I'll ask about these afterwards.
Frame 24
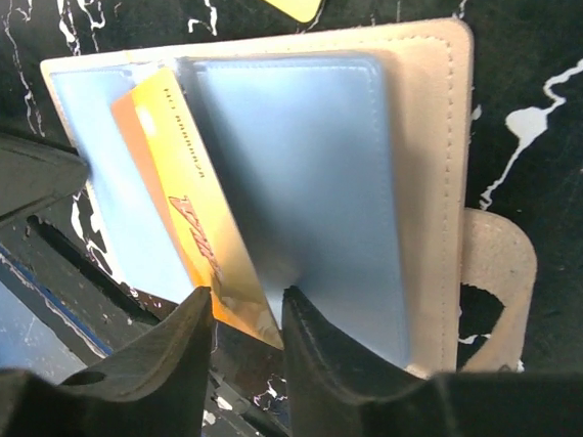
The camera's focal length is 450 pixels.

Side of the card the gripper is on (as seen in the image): right
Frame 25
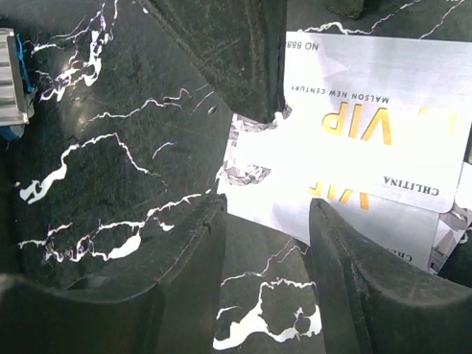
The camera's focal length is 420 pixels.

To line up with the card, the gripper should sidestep right.
